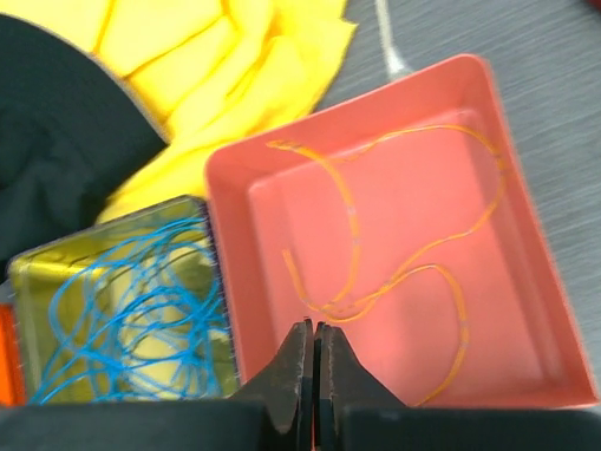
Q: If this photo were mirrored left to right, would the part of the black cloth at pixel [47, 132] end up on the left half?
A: No.
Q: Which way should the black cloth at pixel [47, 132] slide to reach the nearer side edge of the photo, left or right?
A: Left.
